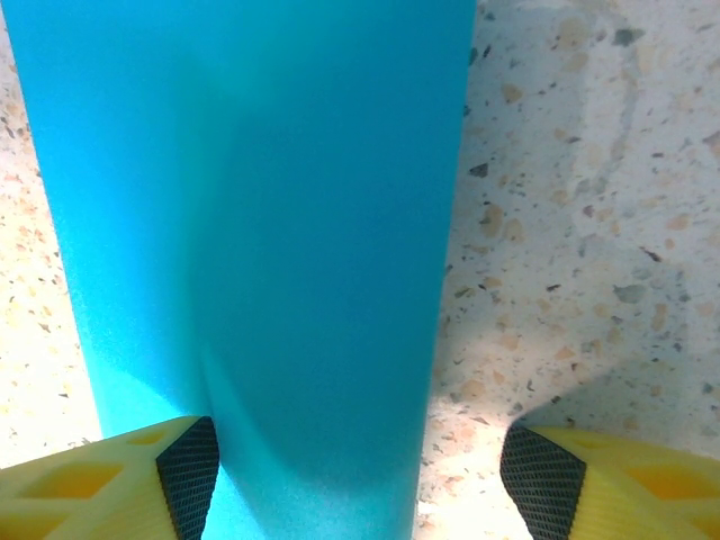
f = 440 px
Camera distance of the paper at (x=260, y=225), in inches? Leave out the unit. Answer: 3.2
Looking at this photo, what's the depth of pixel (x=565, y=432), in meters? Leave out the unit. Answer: 0.080
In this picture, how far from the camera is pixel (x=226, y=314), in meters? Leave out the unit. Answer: 0.091
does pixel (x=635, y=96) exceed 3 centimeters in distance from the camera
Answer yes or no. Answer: Yes.
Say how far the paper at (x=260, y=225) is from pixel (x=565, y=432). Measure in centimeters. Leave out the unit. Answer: 6.8
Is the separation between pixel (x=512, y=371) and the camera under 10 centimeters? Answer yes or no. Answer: Yes.
